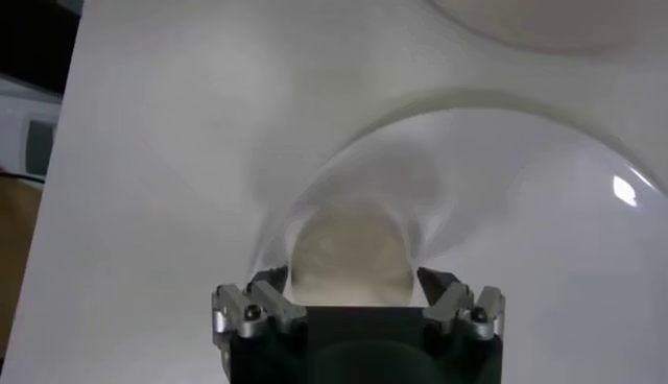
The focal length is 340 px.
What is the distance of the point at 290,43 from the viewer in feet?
0.855

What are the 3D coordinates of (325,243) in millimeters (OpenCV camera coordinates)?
(-9, 34, 233)

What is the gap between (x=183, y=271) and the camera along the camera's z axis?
0.817 ft

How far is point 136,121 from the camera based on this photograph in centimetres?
25.7

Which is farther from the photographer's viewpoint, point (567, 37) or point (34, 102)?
point (34, 102)

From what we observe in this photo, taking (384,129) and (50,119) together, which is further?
(50,119)

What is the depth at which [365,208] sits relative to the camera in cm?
23.7

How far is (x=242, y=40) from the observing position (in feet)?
0.857

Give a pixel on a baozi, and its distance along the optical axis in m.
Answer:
(350, 256), 0.241 m

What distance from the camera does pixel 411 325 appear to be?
0.505 ft

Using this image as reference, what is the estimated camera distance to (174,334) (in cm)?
24.6

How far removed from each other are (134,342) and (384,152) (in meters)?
0.226

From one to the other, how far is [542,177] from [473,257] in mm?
73

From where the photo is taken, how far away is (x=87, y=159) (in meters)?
0.255

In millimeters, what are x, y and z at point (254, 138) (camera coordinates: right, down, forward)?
(-63, -41, 256)

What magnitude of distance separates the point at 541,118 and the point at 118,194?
0.307 m

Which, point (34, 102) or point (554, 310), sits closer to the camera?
point (554, 310)

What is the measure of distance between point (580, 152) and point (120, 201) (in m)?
0.330
